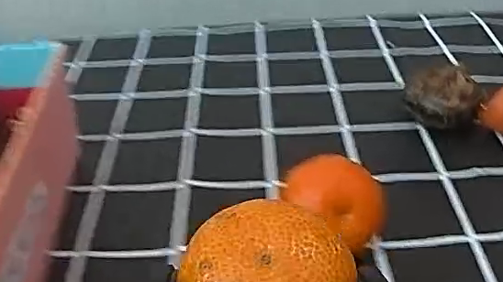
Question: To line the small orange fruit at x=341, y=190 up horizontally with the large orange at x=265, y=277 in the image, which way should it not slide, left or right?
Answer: right

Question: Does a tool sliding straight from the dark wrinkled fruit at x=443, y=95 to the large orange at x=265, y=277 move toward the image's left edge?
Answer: yes

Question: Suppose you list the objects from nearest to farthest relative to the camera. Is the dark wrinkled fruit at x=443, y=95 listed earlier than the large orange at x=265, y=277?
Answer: no

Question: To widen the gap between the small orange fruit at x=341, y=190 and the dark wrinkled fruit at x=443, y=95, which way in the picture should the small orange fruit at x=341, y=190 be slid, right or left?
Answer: left

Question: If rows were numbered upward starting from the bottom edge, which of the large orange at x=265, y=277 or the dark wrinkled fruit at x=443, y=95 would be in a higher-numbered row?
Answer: the dark wrinkled fruit

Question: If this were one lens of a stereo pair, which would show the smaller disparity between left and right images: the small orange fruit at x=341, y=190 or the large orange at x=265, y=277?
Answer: the small orange fruit

